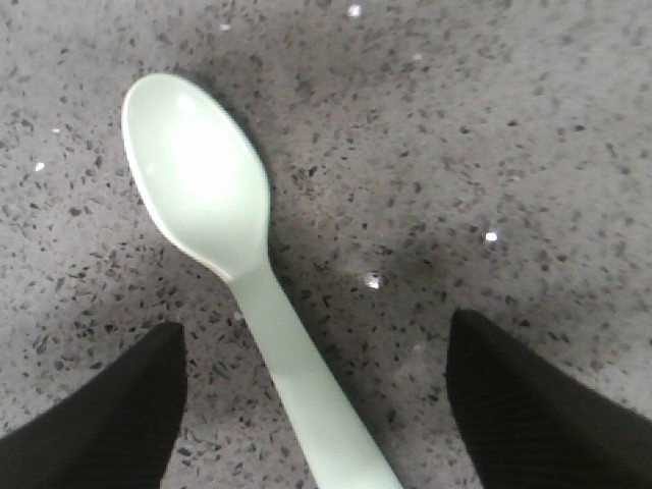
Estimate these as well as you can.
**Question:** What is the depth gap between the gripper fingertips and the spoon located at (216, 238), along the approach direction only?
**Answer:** Approximately 2.6 cm.

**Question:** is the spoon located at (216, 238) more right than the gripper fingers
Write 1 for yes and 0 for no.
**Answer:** 0

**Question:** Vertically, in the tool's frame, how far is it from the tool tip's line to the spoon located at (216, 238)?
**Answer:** 1.8 cm up.

